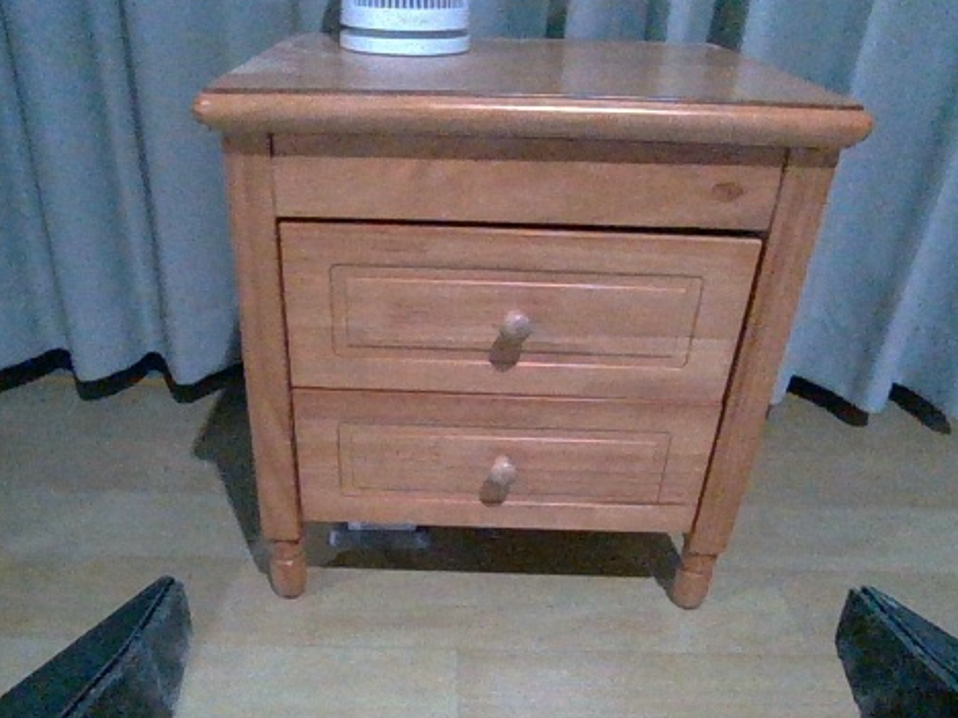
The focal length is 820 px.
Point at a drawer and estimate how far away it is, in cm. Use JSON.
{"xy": [394, 307], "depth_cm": 63.7}
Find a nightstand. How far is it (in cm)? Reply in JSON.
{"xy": [523, 256], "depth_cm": 61.4}
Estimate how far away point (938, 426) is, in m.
1.160
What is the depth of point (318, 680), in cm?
73.9
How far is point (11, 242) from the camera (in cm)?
102.1
